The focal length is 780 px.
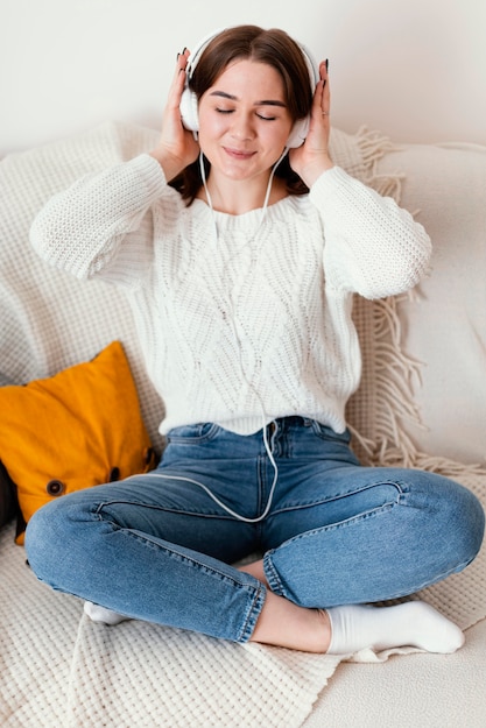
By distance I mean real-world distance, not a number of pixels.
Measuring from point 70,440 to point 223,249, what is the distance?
442mm

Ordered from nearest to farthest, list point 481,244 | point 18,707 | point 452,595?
point 18,707 < point 452,595 < point 481,244

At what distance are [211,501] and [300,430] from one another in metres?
0.21

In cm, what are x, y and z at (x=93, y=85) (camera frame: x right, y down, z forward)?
(-32, -59, 165)

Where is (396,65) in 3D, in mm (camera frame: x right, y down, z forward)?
(330, -639, 1667)

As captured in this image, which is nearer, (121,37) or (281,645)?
(281,645)

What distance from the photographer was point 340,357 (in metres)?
1.43

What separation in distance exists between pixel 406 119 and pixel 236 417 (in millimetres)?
817

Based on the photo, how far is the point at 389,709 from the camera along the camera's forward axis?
1.01 m

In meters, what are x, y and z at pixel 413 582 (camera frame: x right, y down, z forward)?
(0.25, 0.32, 1.13)

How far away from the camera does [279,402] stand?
1.34m

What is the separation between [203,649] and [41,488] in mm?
445

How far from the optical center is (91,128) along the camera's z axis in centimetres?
164

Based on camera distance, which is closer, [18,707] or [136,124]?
[18,707]

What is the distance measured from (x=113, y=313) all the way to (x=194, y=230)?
27cm

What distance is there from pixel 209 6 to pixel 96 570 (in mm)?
1145

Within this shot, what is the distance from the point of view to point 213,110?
127 cm

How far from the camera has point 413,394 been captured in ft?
5.08

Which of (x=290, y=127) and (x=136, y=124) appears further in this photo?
(x=136, y=124)

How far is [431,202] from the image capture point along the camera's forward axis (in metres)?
1.53

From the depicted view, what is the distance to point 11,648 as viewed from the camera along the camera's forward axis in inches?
44.1

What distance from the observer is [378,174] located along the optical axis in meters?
1.55

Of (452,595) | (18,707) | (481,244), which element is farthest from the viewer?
(481,244)
